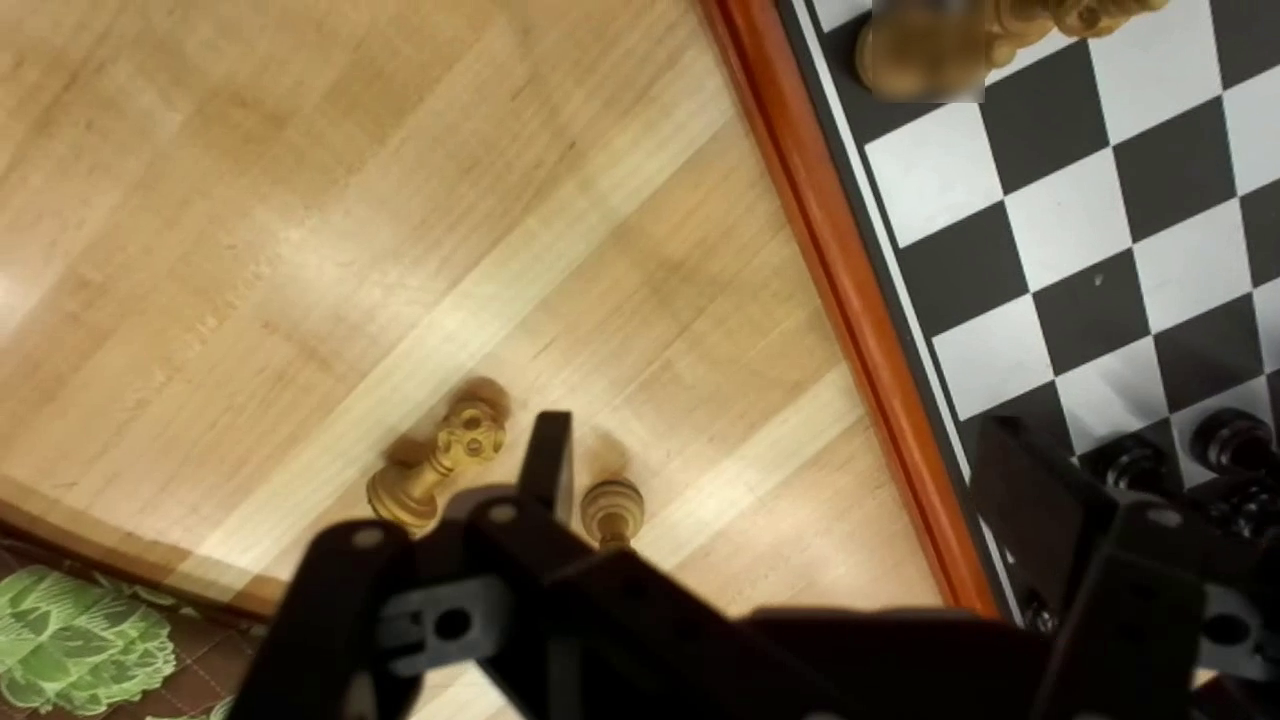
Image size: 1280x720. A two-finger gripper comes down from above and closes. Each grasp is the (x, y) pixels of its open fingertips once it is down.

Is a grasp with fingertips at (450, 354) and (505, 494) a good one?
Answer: Yes

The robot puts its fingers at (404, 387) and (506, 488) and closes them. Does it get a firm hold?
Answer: Yes

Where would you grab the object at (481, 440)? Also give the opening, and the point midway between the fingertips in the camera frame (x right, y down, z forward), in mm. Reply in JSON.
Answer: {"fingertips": [[406, 414], [475, 483]], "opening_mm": 41, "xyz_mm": [-81, 36, 298]}

